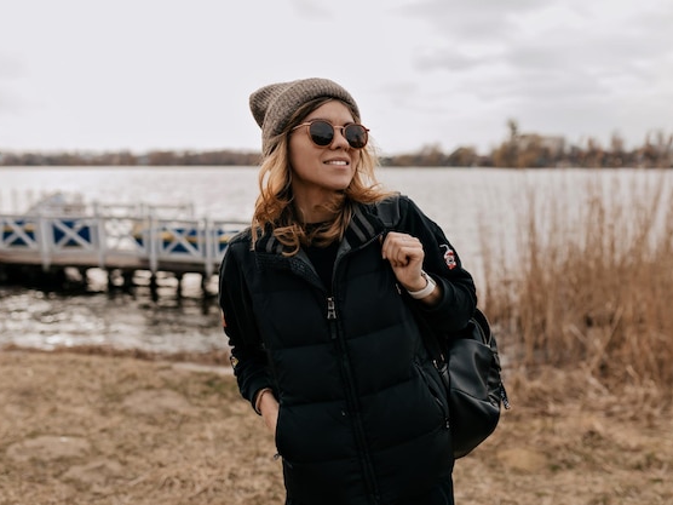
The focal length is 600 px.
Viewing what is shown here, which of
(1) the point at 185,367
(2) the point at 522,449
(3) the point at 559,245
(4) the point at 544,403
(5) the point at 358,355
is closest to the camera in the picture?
(5) the point at 358,355

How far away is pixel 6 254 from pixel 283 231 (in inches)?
634

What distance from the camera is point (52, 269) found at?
15.5m

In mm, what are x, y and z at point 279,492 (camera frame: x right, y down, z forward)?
(-302, 1258, 3156)

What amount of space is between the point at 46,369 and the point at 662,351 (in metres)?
5.25

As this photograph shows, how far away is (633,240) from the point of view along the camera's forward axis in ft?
19.3

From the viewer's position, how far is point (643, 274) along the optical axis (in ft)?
18.0

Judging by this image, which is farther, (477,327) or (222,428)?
(222,428)

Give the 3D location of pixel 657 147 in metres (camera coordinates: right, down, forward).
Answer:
(2.94, -0.96, 5.46)

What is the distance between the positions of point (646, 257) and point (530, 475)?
122 inches

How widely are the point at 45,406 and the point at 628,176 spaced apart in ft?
18.5

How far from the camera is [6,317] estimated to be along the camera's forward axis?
11.7 m

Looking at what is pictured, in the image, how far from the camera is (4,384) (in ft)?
15.5

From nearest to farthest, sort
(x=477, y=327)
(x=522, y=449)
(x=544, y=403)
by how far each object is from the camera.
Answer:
1. (x=477, y=327)
2. (x=522, y=449)
3. (x=544, y=403)

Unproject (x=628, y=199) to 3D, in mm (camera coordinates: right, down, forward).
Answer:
(3029, -552, 6192)

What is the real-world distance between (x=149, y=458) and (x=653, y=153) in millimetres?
5004

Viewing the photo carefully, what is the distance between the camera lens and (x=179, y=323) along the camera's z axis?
11.6 meters

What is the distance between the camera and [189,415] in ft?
13.7

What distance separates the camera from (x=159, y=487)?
318 cm

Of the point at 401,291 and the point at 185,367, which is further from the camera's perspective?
the point at 185,367

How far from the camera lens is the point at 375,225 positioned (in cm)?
153

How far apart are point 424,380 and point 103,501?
2.27 m

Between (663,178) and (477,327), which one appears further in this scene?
(663,178)
